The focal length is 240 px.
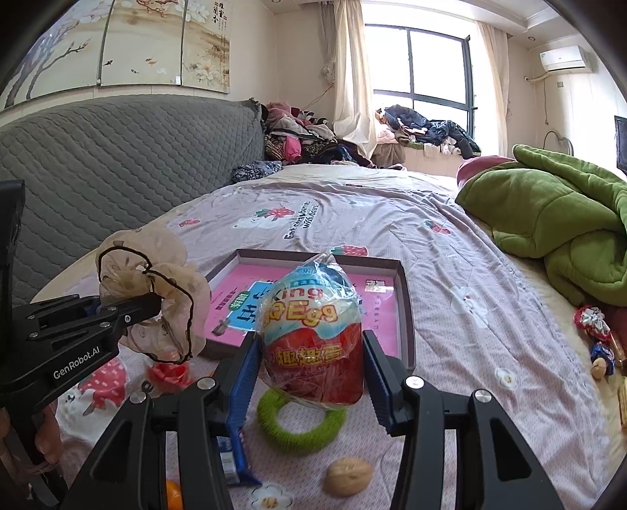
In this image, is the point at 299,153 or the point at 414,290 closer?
the point at 414,290

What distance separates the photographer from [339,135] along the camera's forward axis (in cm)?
206.1

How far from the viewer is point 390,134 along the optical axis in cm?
221.5

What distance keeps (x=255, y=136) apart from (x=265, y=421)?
179.8cm

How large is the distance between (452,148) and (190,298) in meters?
2.946

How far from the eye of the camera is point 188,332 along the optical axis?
0.156m

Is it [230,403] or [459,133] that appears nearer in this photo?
[230,403]

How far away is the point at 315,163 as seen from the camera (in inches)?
70.91

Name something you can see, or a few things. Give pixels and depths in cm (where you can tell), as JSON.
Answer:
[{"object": "green ring", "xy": [302, 426]}, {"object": "walnut", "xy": [349, 477], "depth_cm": 12.3}, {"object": "green blanket", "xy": [557, 228]}, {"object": "wrapped toy egg", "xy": [314, 334], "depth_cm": 9.4}]

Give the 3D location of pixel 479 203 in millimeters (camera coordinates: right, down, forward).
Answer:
(522, -221, 594)

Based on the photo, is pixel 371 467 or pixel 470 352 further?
pixel 470 352

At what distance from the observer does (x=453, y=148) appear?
2.104 metres

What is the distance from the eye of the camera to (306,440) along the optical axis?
0.154 meters

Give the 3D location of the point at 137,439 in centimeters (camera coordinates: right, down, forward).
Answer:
(-4.8, 4.5, 4.1)

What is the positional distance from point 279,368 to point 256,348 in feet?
0.046

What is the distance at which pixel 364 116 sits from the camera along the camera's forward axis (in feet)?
6.695

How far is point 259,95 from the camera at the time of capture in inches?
72.00

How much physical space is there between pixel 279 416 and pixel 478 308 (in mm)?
310
